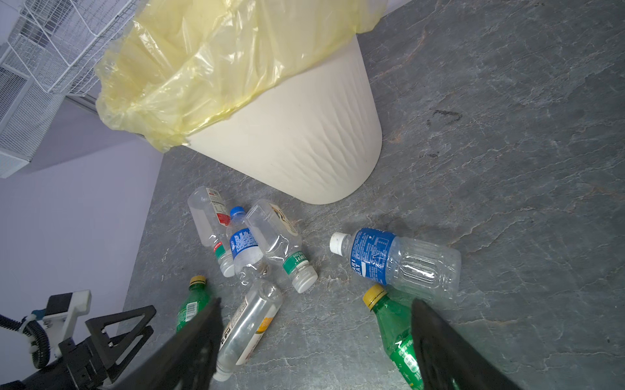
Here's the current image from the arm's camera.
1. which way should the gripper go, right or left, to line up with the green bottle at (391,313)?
Right.
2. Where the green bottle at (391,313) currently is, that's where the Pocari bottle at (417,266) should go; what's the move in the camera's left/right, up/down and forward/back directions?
Left by 2.6 cm / down by 5.7 cm / forward by 1.1 cm.
